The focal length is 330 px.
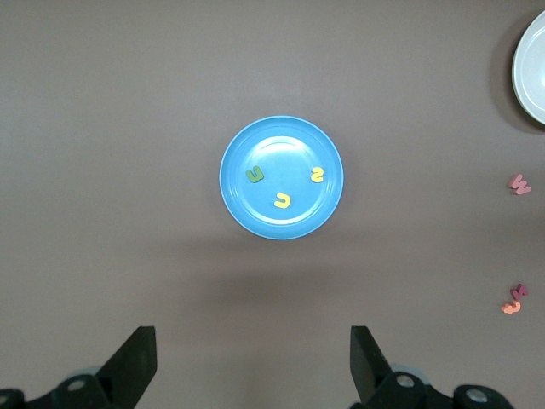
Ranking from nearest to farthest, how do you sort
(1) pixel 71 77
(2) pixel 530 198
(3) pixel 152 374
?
1. (3) pixel 152 374
2. (1) pixel 71 77
3. (2) pixel 530 198

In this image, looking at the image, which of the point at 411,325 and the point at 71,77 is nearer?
the point at 71,77

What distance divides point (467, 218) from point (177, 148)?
1.658 feet

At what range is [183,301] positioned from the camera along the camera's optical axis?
576 mm

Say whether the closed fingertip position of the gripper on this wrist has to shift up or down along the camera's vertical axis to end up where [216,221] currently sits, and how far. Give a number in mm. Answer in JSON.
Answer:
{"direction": "up", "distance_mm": 39}

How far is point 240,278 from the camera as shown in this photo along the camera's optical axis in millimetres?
572

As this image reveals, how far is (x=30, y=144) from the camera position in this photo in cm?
53.3

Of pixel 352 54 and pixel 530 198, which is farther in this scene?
pixel 530 198

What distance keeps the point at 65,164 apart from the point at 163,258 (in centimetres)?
22.2

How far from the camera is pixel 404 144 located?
1.791 feet

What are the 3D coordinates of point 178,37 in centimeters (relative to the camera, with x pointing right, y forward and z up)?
(-15.2, 51.5, 26.9)

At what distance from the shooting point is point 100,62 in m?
0.52

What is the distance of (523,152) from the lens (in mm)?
552

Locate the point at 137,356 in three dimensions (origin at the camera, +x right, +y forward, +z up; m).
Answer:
(-0.055, 0.130, -0.059)

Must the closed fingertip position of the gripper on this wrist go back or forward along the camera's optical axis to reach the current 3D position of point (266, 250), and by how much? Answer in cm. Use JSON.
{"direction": "forward", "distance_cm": 40.2}

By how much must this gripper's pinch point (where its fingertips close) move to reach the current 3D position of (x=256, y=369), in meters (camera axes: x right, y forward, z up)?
(-0.023, 0.433, -0.231)

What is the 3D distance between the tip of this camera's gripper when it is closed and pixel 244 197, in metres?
0.39

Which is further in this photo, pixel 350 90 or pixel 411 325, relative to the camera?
pixel 411 325

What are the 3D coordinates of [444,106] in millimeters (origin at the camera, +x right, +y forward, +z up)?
(277, 538, 166)

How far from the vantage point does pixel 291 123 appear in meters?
0.52

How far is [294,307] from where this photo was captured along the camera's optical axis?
58.2 cm

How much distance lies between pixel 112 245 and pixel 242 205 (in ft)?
0.77

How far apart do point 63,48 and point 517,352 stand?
940 millimetres

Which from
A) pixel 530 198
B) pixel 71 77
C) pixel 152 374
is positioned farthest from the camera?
pixel 530 198

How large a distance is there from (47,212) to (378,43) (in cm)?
61.1

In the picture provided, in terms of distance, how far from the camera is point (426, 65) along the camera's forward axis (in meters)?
0.53

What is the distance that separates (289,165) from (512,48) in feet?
1.32
